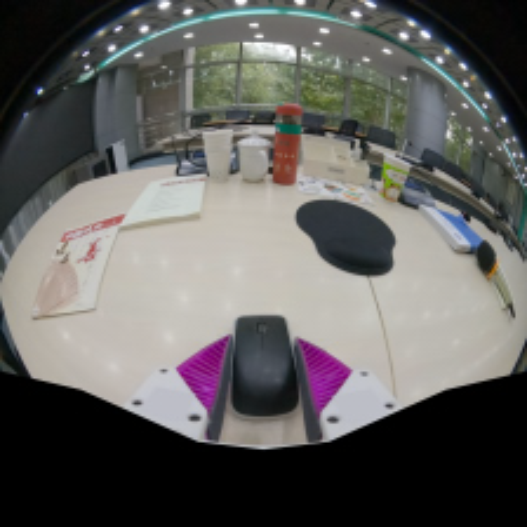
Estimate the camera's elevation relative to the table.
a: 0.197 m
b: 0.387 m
a
